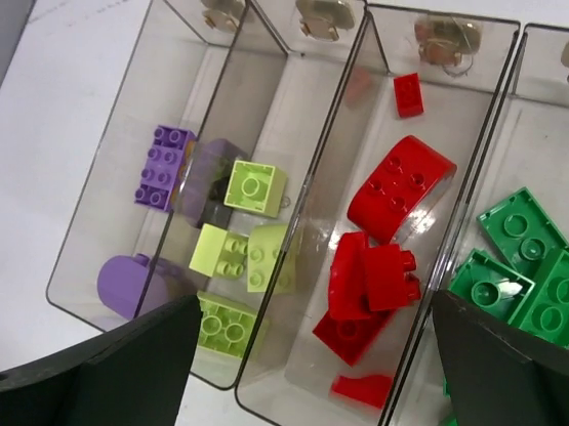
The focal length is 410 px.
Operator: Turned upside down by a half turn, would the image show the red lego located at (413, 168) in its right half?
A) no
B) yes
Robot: A) no
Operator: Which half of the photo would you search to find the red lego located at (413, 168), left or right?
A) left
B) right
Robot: B) right
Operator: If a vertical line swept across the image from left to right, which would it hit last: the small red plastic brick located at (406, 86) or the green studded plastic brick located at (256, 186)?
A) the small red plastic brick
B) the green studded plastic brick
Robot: A) the small red plastic brick
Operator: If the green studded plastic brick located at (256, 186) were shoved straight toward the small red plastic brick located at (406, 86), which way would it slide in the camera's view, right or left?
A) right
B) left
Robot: A) right
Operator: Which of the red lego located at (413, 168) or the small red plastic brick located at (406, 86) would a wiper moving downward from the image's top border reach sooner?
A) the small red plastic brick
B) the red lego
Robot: A) the small red plastic brick
